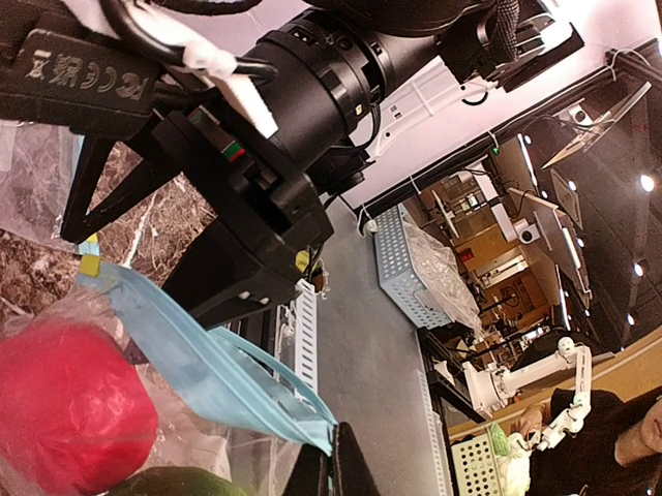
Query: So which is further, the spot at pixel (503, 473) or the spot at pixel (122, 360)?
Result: the spot at pixel (503, 473)
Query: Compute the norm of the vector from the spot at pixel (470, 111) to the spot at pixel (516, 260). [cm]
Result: 338.9 centimetres
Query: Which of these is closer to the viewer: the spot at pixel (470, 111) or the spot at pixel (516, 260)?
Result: the spot at pixel (470, 111)
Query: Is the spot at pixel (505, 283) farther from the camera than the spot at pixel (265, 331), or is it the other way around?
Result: the spot at pixel (505, 283)
